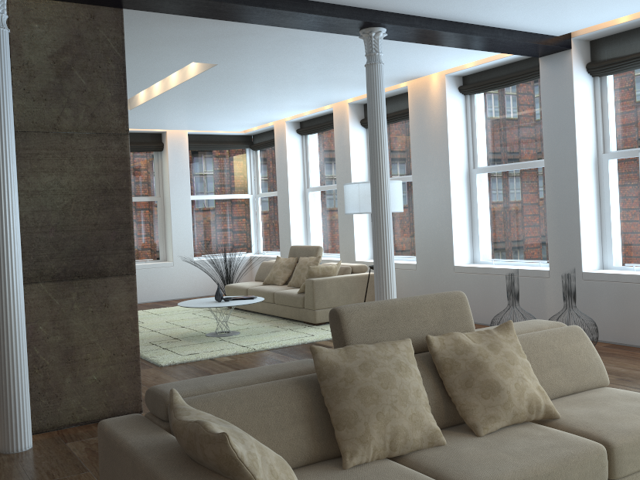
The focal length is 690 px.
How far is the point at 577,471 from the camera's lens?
2720 millimetres

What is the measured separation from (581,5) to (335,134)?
5.06 metres

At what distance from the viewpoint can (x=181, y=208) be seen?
12.2m

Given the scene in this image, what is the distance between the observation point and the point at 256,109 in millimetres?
10146

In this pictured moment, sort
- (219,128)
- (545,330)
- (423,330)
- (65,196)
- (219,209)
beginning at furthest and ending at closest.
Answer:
(219,209), (219,128), (65,196), (545,330), (423,330)

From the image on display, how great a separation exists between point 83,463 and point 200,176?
924 cm

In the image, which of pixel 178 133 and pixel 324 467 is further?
pixel 178 133

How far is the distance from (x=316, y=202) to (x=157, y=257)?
10.3 feet

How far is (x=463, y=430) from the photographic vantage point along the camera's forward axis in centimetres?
300

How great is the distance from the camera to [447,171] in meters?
8.41

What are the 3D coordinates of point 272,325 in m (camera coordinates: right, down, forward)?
(-0.60, 1.07, 8.64)

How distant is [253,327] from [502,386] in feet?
18.8

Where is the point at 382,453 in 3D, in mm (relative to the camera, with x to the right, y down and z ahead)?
(244, 829, 2703)

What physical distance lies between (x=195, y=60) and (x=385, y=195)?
2.60 metres

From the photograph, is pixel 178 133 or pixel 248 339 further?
pixel 178 133

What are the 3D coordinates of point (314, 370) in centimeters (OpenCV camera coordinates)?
(-2, 56, 297)

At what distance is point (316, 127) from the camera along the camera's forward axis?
11168 millimetres

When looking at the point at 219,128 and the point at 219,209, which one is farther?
the point at 219,209

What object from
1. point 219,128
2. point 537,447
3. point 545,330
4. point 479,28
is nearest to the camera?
point 537,447

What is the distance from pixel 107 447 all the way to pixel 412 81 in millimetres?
7157

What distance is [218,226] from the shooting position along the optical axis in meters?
12.9

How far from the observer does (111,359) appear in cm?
479

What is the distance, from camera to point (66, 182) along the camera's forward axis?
4.61 meters
